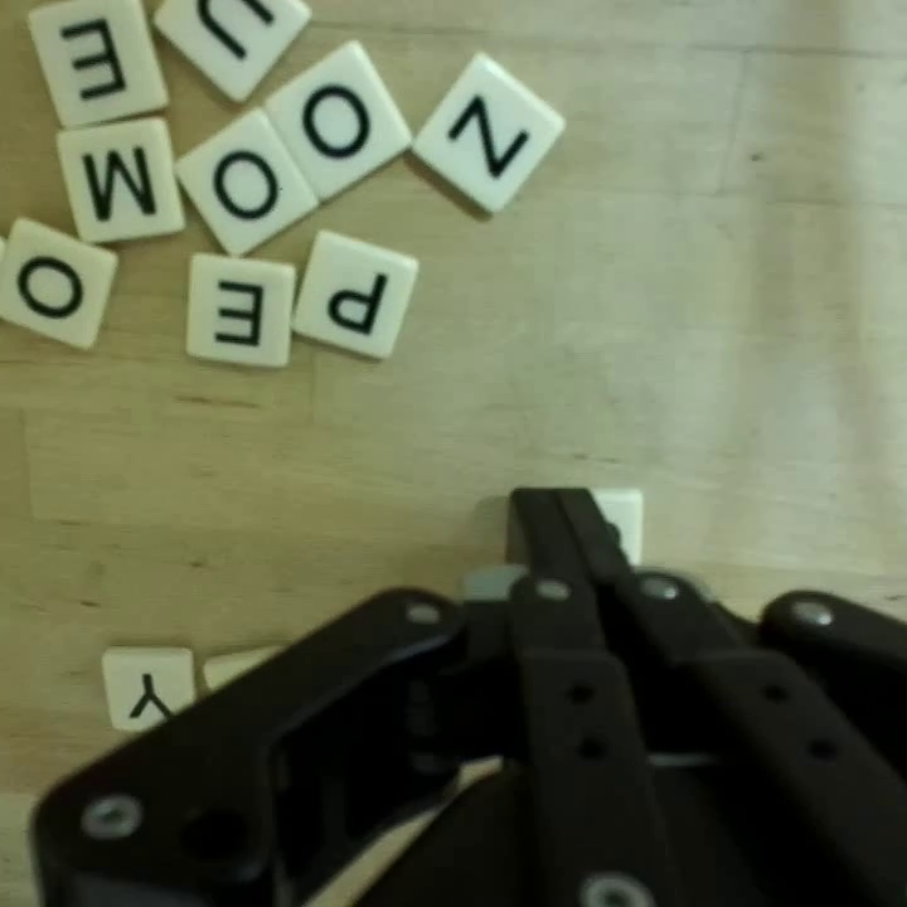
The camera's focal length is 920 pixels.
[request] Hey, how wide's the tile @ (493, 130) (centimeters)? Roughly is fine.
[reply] around 2cm
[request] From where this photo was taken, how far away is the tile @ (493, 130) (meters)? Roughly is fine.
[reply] around 0.15m
